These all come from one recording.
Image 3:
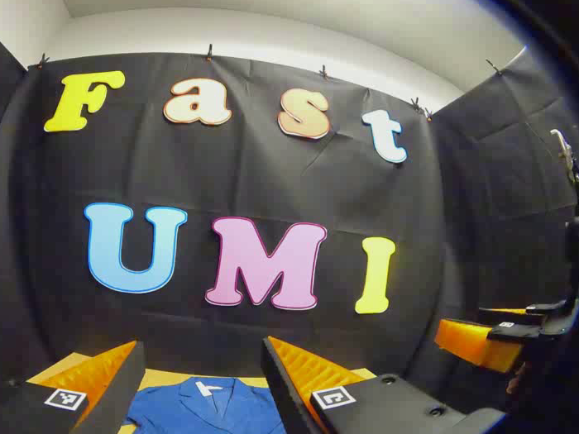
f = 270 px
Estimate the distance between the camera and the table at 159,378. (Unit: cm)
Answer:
63
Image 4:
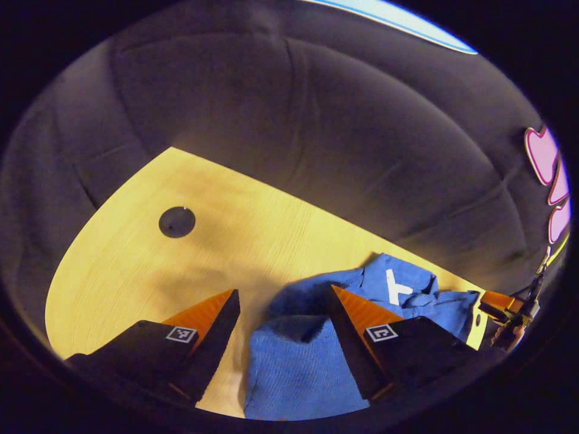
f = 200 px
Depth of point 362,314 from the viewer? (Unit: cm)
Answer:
10
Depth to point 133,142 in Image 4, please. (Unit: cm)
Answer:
28
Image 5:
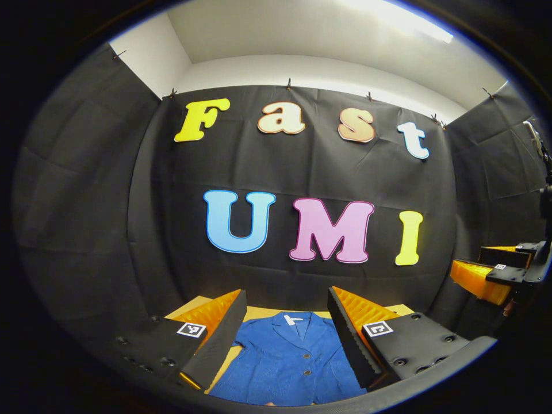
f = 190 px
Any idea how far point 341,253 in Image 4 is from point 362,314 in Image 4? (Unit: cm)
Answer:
20
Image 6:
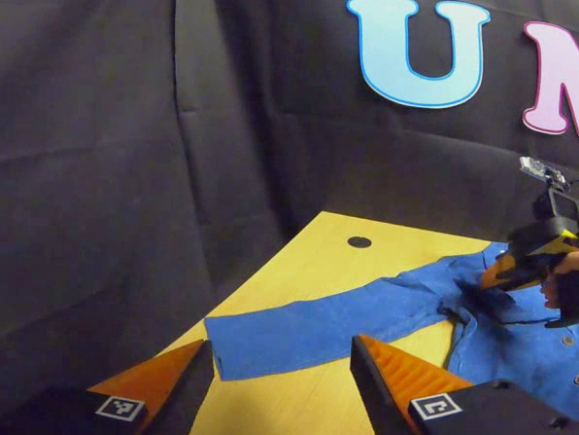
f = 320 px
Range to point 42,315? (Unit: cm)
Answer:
53
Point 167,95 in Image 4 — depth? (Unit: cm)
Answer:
18
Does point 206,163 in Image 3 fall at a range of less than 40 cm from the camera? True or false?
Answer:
false
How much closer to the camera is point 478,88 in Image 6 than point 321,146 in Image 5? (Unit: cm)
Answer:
24
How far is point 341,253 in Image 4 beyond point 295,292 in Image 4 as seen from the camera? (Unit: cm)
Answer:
6
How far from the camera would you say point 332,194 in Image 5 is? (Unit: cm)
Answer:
77
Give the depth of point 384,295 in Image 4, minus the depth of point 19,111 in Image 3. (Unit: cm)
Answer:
-27
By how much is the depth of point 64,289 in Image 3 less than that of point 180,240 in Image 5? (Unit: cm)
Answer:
23
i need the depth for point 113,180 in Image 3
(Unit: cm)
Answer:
68
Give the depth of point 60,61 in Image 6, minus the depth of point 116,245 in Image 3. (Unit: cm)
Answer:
-20
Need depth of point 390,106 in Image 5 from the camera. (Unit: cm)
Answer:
76
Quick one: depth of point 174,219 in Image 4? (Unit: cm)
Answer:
26
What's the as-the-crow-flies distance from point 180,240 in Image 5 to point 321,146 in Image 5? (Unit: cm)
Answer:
84
